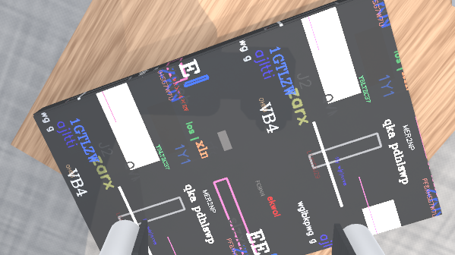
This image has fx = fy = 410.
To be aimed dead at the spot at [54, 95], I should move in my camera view up.
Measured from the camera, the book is 23.5 cm away.
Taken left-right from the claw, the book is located 1.3 cm right.
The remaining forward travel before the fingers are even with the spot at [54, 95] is 11.1 cm.
